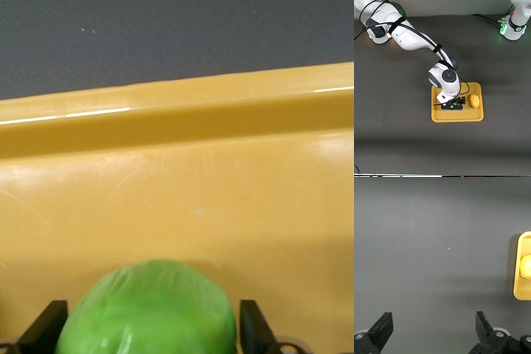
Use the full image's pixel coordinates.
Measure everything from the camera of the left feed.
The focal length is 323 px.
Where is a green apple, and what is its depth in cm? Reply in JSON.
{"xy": [145, 331], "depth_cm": 10.8}
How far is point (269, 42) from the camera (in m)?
0.17
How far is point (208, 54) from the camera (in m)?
0.17
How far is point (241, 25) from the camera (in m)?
0.17
